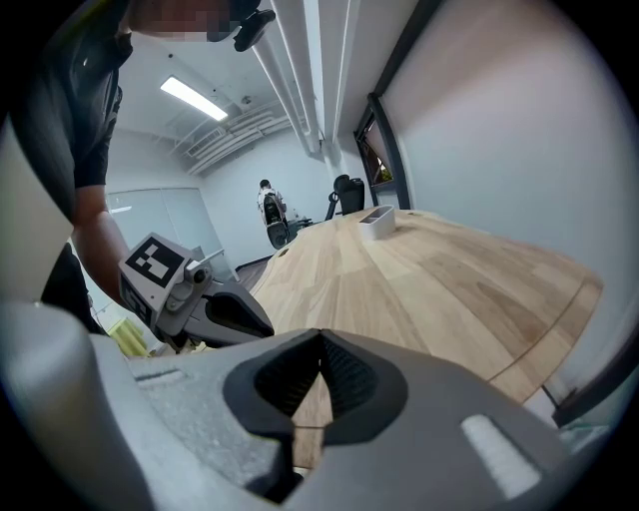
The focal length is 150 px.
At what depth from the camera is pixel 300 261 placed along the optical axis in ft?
1.791

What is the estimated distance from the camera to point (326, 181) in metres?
3.212

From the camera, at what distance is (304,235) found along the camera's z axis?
1063mm

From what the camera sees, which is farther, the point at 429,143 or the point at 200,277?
the point at 429,143

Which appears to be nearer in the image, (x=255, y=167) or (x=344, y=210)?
(x=344, y=210)

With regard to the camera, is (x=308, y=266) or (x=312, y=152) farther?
(x=312, y=152)

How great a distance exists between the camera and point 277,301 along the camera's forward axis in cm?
33.6

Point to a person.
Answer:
(265,198)

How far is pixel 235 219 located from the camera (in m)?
3.495

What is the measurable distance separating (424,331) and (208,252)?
412.7 centimetres

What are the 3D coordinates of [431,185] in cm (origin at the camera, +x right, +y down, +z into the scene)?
(85.6, -55.3, 94.1)

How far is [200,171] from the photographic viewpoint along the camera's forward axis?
2.833m

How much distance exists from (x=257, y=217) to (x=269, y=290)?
3573mm

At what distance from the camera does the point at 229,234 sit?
11.848ft

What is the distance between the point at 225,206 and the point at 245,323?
4202mm

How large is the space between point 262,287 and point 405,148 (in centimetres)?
154.6

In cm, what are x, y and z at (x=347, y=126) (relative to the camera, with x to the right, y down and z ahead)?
(37.2, -179.0, 166.3)

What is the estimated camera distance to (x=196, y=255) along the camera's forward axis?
2.248 meters
